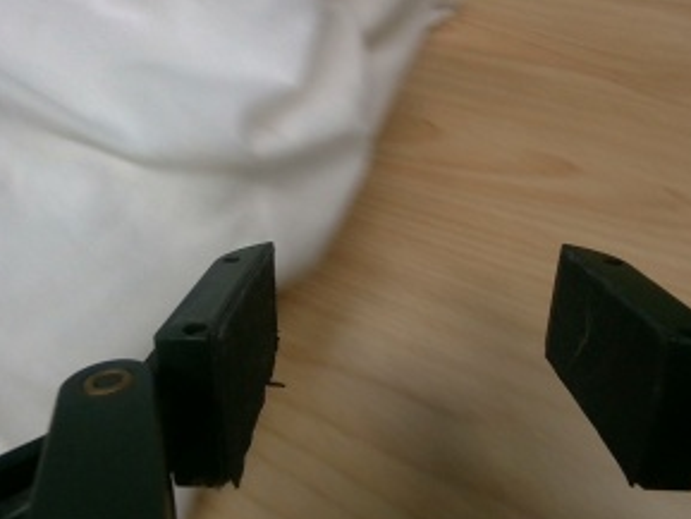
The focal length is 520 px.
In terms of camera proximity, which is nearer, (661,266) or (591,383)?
(591,383)

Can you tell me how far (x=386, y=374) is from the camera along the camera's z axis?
0.14 m

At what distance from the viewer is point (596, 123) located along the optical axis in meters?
0.18

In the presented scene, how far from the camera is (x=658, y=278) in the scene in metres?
0.15

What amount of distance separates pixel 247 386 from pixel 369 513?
5.7cm

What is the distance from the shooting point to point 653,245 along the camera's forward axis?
0.15 meters

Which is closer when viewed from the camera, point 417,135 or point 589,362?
point 589,362

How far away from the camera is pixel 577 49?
0.21 meters

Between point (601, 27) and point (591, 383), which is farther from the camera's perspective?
point (601, 27)

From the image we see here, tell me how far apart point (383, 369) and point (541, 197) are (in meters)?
0.08

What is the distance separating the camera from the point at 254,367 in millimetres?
89

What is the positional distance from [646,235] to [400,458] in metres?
0.10

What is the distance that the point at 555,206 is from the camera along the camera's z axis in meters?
0.16

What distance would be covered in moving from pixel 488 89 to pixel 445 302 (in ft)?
0.31

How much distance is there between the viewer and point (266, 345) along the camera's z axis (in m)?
0.10

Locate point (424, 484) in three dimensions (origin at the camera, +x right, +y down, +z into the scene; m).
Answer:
(0.019, 0.054, 0.124)

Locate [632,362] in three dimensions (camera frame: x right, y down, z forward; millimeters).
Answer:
(42, 15, 75)
